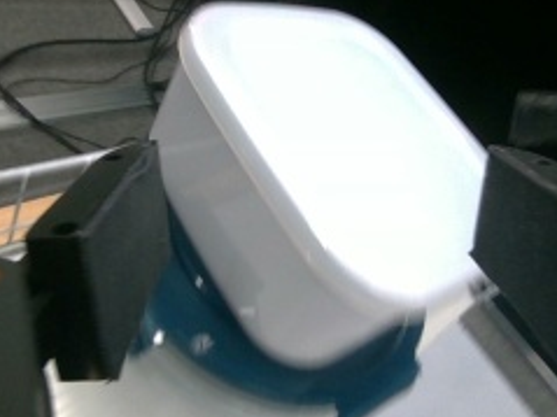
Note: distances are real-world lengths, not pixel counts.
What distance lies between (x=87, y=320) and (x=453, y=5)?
137.7cm

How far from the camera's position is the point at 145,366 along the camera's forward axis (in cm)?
23.1

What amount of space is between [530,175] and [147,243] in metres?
0.07

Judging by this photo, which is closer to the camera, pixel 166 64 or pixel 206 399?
pixel 206 399

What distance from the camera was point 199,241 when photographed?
202 millimetres

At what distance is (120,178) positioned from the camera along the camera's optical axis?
0.296 feet

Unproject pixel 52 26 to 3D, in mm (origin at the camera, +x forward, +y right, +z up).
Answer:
(1638, -735, 593)

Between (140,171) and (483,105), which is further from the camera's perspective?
(483,105)

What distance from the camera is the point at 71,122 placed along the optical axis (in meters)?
1.45

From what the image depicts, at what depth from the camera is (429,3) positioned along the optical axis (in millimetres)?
1294

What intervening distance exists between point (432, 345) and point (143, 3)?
1790mm

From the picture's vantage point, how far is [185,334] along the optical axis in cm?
17.4

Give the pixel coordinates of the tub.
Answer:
[320, 166]

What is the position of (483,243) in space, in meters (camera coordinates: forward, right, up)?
(0.107, 0.044, -0.007)

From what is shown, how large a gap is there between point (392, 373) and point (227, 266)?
8.1 cm

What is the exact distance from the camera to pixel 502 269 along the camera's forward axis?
0.326 feet

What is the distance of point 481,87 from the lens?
49.03 inches

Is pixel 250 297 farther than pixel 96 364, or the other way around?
pixel 250 297
